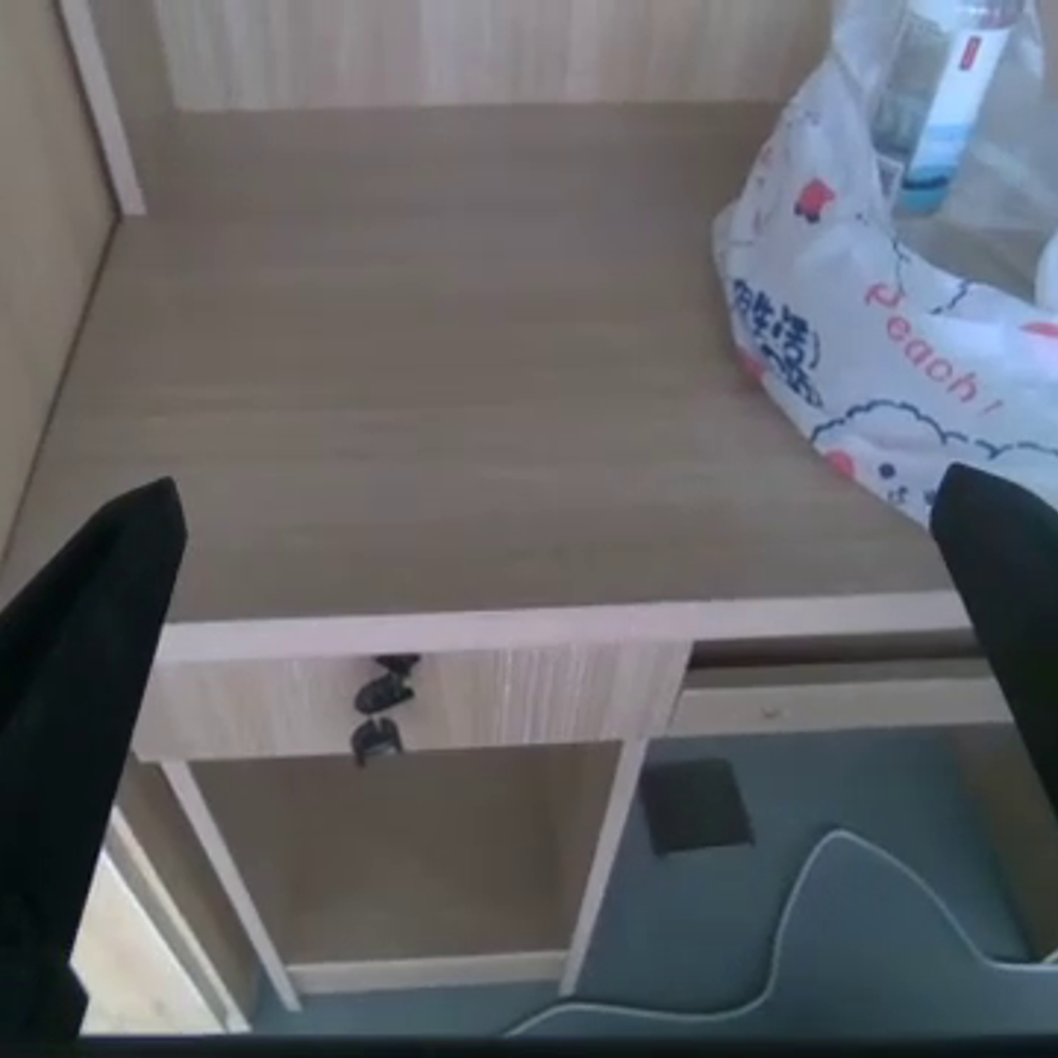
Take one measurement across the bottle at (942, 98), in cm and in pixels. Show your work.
Actual size ≈ 5.2 cm
Opposite edges: (889, 77), (977, 112)
Size in pixels = √((977 - 889)² + (112 - 77)²) = 95 px
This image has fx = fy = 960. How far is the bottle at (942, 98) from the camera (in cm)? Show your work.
Depth = focal length · actual size / size in pixels = 960 · 5.2 / 95 = 52.5 cm
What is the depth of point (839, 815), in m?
1.111
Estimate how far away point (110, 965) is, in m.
0.765
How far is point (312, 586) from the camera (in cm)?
43.5
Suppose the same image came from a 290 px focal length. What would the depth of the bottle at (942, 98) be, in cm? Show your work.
Depth = focal length · actual size / size in pixels = 290 · 5.2 / 95 = 15.9 cm
